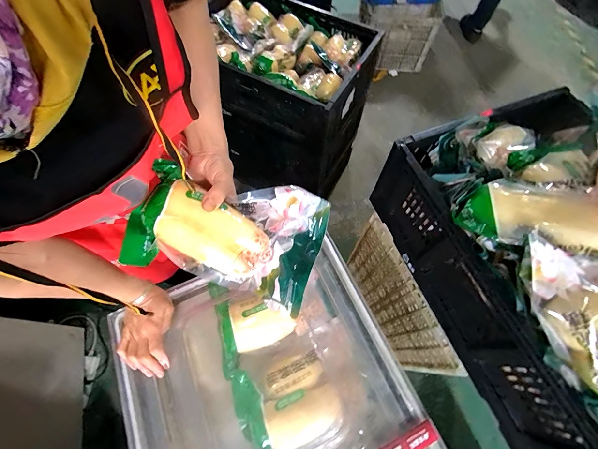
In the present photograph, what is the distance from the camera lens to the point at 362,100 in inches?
40.95

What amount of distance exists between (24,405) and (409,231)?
1043mm

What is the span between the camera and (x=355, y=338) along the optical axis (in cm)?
53.0

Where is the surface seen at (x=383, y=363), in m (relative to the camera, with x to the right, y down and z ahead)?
(0.154, 0.252, 0.510)

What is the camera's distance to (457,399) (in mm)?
1023

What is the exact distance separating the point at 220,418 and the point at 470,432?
0.932 meters

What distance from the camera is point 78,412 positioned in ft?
2.813

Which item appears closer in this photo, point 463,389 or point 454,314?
point 454,314

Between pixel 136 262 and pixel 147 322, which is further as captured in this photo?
pixel 147 322

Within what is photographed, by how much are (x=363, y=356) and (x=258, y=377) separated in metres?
0.193

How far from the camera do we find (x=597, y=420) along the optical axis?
33.2 cm

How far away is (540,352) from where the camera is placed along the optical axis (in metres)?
0.368

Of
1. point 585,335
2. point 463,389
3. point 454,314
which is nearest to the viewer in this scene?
point 585,335

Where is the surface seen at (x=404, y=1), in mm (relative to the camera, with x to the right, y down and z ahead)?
(553, -1171, 1477)

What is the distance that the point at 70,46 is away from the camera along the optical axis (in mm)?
151

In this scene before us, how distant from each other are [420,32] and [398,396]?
5.801ft

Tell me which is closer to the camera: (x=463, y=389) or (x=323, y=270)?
(x=323, y=270)

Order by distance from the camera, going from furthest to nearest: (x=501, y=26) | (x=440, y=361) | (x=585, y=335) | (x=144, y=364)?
(x=501, y=26), (x=440, y=361), (x=144, y=364), (x=585, y=335)

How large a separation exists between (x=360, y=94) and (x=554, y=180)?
2.305ft

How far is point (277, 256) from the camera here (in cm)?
37.8

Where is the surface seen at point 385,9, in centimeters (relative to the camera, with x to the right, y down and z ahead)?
(48.0, -118.5, 155.3)

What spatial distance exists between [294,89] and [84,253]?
26.26 inches

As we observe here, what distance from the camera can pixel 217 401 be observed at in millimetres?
533
